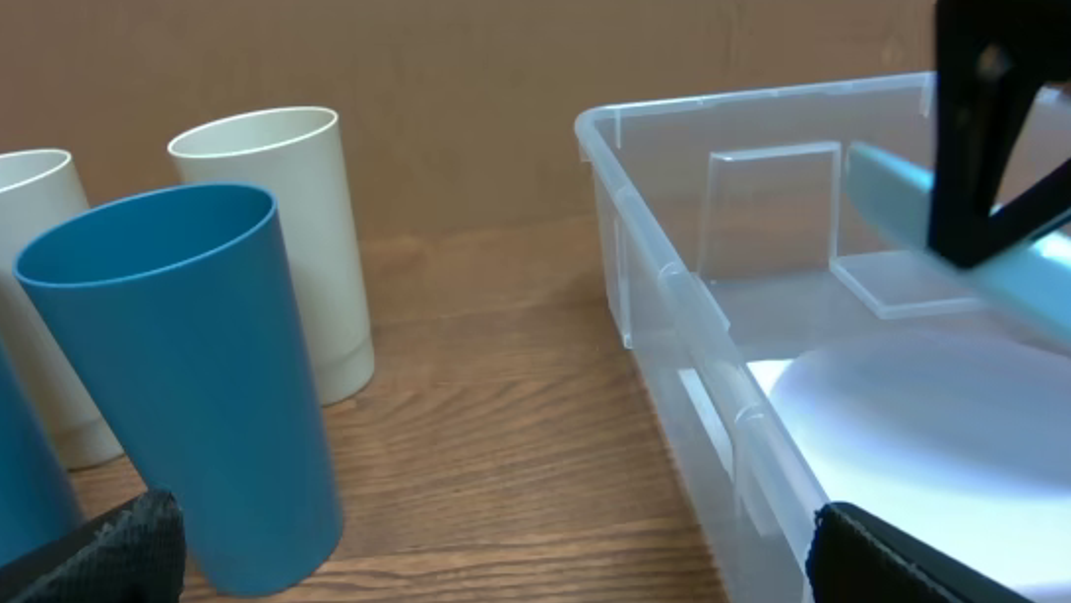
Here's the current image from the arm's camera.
Q: Any idea how wide the blue cup at pixel column 152, row 276 is?
A) 8 cm
B) 16 cm
A: A
Q: what is distance of the container at pixel column 847, row 383 to the camera
A) 102 cm
B) 19 cm
C) 59 cm
D) 34 cm
A: D
Q: Actual length of the blue cup at pixel column 152, row 276, please.
A) 18 cm
B) 12 cm
A: A
